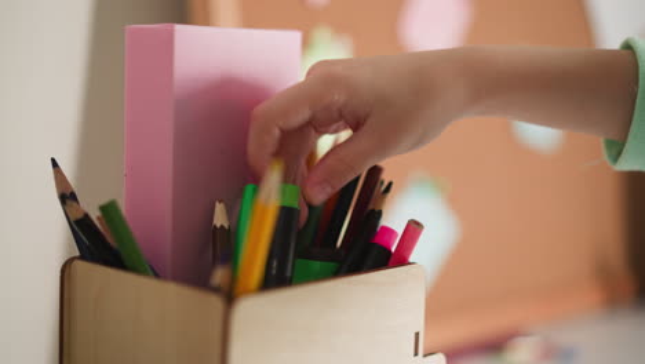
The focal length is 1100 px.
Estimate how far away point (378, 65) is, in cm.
57.7
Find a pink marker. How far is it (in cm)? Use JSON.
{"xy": [407, 243], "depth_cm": 56.9}
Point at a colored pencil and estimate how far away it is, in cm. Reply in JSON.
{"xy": [261, 232], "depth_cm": 46.8}
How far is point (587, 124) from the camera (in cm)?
63.9
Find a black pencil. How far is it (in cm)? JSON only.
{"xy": [72, 196], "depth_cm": 52.4}
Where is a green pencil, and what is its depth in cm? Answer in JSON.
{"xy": [243, 225], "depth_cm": 52.6}
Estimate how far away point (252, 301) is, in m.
0.479
